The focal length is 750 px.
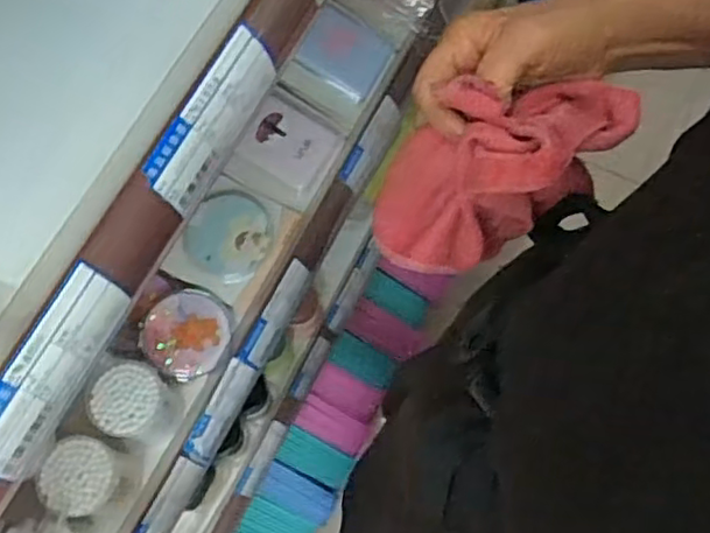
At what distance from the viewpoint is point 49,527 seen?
0.494 m

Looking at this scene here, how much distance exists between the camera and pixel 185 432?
57.5 cm

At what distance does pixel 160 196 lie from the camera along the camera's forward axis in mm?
338

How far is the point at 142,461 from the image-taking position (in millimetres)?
557

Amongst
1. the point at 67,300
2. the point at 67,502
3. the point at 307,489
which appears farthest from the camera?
the point at 307,489

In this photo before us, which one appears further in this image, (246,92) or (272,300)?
(272,300)

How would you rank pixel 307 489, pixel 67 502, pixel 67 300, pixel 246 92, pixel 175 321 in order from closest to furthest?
pixel 67 300 < pixel 246 92 < pixel 67 502 < pixel 175 321 < pixel 307 489

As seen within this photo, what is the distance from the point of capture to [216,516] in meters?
0.829

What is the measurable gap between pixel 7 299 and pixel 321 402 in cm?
79.5

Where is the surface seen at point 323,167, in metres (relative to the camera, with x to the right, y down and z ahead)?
(-0.027, -0.084, 0.640)

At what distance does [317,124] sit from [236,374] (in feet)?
0.737

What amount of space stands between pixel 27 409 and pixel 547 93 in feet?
0.996

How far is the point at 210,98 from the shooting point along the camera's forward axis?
1.138 feet

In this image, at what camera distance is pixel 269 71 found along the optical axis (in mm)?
374

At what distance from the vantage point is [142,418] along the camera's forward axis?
0.522 metres

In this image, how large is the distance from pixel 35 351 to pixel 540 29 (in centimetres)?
28.7

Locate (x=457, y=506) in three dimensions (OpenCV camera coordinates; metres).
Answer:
(0.059, 0.138, 0.432)

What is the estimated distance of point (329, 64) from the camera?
66.0cm

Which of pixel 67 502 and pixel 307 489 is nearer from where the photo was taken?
pixel 67 502

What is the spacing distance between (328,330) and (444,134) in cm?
52.5

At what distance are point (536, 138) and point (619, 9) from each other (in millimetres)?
100

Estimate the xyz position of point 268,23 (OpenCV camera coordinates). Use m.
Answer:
(-0.043, -0.122, 0.378)

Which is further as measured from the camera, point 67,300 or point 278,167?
point 278,167
